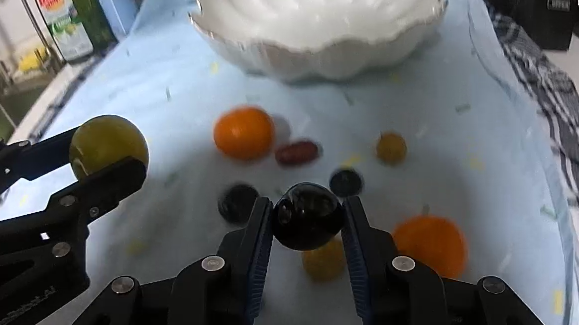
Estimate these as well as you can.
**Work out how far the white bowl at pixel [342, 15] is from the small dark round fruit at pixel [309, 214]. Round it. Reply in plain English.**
Going straight from the white bowl at pixel [342, 15] to the small dark round fruit at pixel [309, 214] covers 13 inches.

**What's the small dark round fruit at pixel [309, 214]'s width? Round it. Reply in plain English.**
Width-wise, the small dark round fruit at pixel [309, 214] comes in at 1 inch.

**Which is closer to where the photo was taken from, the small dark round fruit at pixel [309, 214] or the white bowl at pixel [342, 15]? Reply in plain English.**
Comparing the small dark round fruit at pixel [309, 214] and the white bowl at pixel [342, 15], the smaller distance from the camera belongs to the small dark round fruit.

